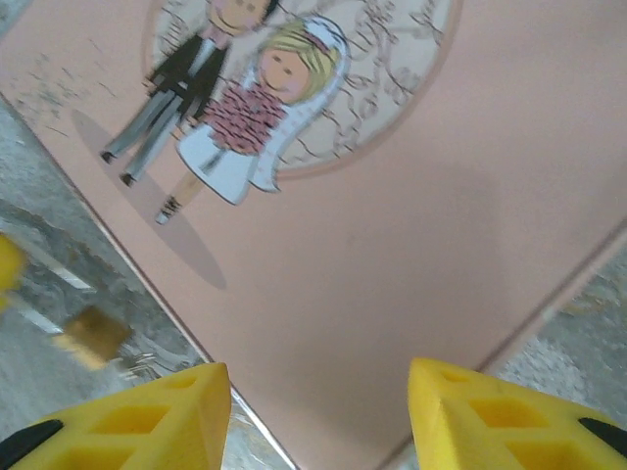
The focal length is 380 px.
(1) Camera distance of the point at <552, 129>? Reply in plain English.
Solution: The depth of the point at <552, 129> is 4.1 inches.
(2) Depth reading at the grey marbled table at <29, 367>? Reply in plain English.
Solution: The grey marbled table at <29, 367> is at a depth of 9.9 inches.
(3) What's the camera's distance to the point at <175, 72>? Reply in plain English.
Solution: Along the camera's viewing axis, the point at <175, 72> is 5.7 inches out.
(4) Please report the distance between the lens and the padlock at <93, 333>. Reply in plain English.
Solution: Relative to the camera, the padlock at <93, 333> sits at a depth of 6.9 inches.
